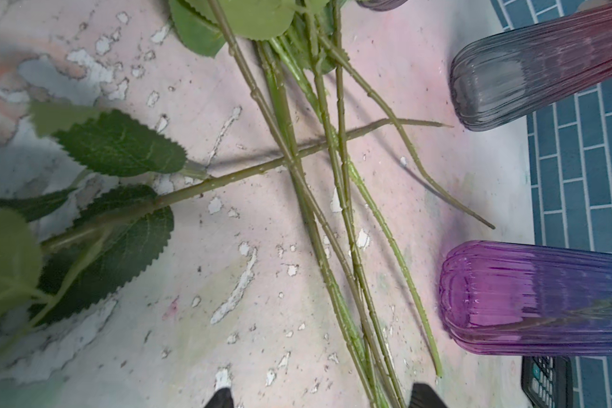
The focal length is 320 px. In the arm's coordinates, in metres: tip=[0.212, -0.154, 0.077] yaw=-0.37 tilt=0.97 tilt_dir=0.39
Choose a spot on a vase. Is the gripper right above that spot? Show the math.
Vase: pixel (527, 300)
Where the gripper would land: (199, 353)
Gap right in the image ~ 0.254 m
Gap up in the image ~ 0.006 m
Image right, in the arm's axes = (cos(yaw), sin(yaw)) = (cos(-0.37), sin(-0.37)) = (0.932, -0.362)
Image up, in the arm's axes = (-sin(yaw), cos(yaw)) = (0.362, 0.932)
Move = gap right * image right + gap up * image up = 0.254 * (0.932, -0.362) + 0.006 * (0.362, 0.932) = (0.239, -0.086) m
New position = tip + move = (0.212, -0.154) + (0.239, -0.086) = (0.451, -0.240) m
Distance to move = sqrt(0.239**2 + (-0.086)**2) = 0.254 m
Lined up (within 0.02 m)? 0.254 >= 0.02, so no
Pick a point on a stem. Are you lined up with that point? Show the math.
Stem: pixel (335, 52)
Where the gripper would land: (199, 353)
Gap right in the image ~ 0.056 m
Gap up in the image ~ 0.149 m
Image right, in the arm's axes = (cos(yaw), sin(yaw)) = (cos(-0.37), sin(-0.37)) = (0.932, -0.362)
Image up, in the arm's axes = (-sin(yaw), cos(yaw)) = (0.362, 0.932)
Move = gap right * image right + gap up * image up = 0.056 * (0.932, -0.362) + 0.149 * (0.362, 0.932) = (0.106, 0.119) m
New position = tip + move = (0.212, -0.154) + (0.106, 0.119) = (0.318, -0.035) m
Distance to move = sqrt(0.106**2 + 0.119**2) = 0.159 m
Lined up (within 0.02 m)? 0.159 >= 0.02, so no
